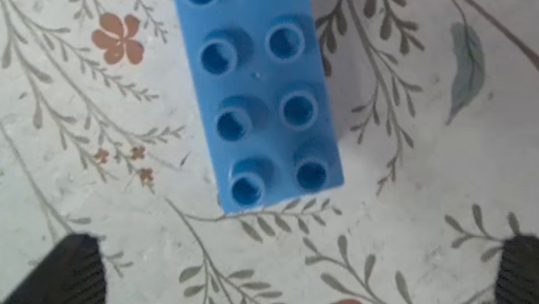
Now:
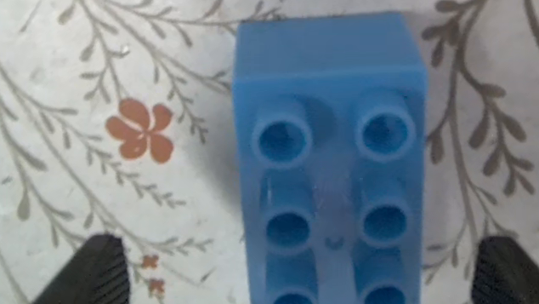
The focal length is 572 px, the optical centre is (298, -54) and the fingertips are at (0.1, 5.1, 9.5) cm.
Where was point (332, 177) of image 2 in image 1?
[242, 16]
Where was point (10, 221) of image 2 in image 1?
[28, 131]
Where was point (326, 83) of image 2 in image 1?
out of view
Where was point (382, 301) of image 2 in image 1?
[296, 109]
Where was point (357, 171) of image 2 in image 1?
[257, 6]
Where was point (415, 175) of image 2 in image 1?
[302, 9]
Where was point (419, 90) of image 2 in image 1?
out of view
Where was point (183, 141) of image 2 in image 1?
[150, 43]
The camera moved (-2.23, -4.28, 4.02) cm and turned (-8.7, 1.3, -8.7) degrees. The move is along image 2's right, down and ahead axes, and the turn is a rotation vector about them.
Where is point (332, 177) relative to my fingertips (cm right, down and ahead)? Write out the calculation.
Same point in image 1: (242, 16)
Lens distortion: small
Without the rotation = (242, 16) rotated by (8.7, -1.3, 8.7) degrees = (226, -81)
Parallax in y = -81 - 177 = -258 px
Pixels from centre = -81 - (-54) = -27 px
Depth = (focal length * move down - pixels from centre * move ahead) / parallax = (572 * (-4.28) - (-27) * 4.02) / (-258) = (-2448.16 - (-108.54)) / (-258) = -2339.62 / (-258) = 9.1 cm
Right of the camera ≈ 0.5 cm
Down from the camera ≈ 3.4 cm
From the fingertips = (right, down, depth) - fingertips = (0.5, 3.4, 9.1) - (0.1, 5.1, 9.5) = (0.4, -1.7, -0.4) cm
Would closing now pinch that exact spot? maybe
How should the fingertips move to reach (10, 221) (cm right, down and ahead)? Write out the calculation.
Same point in image 1: (28, 131)
Lens distortion: small
Without the rotation = (28, 131) rotated by (8.7, -1.3, 8.7) degrees = (3, -2)
Parallax in y = -2 - 221 = -223 px
Pixels from centre = -2 - (-54) = 52 px
Depth = (focal length * move down - pixels from centre * move ahead) / parallax = (572 * (-4.28) - 52 * 4.02) / (-223) = (-2448.16 - 209.04) / (-223) = -2657.2 / (-223) = 11.9 cm
Right of the camera ≈ -6.0 cm
Down from the camera ≈ 5.4 cm
From the fingertips = (right, down, depth) - fingertips = (-6.0, 5.4, 11.9) - (0.1, 5.1, 9.5) = (-6.1, 0.3, 2.4) cm
Would closing now pinch that exact spot? no
